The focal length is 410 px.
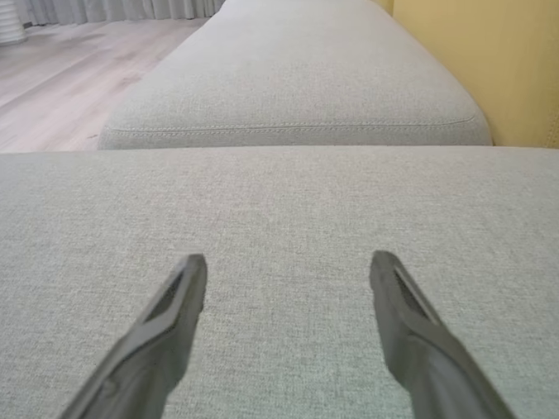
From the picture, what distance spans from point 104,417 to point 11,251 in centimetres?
22.4

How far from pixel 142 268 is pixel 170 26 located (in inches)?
127.30

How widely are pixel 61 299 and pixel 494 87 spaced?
609 millimetres

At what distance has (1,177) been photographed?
345mm

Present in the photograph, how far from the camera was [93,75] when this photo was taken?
2047 mm

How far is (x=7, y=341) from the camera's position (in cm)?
18.7

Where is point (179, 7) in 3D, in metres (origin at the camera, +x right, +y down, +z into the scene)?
(-0.804, -1.613, 3.350)

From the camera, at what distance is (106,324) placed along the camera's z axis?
0.636ft

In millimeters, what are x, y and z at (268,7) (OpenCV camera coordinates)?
(-31, -573, 1186)

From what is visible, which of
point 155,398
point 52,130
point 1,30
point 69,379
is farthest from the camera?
point 1,30

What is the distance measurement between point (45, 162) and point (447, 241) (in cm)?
34.9

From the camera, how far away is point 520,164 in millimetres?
345

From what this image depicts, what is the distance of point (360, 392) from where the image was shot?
0.16 metres

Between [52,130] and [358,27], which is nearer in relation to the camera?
[358,27]

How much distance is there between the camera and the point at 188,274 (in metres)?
0.10

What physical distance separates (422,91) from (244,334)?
19.27 inches

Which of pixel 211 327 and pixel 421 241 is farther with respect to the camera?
pixel 421 241

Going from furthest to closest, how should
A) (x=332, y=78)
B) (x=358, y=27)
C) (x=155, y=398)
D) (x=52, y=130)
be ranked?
(x=52, y=130)
(x=358, y=27)
(x=332, y=78)
(x=155, y=398)

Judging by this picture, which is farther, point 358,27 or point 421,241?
point 358,27

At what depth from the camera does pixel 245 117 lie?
0.54m

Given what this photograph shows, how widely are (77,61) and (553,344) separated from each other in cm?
261.3

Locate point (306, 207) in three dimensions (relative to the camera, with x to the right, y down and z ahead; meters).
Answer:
(0.018, -0.001, 0.278)

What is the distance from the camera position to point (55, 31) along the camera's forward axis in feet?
10.38
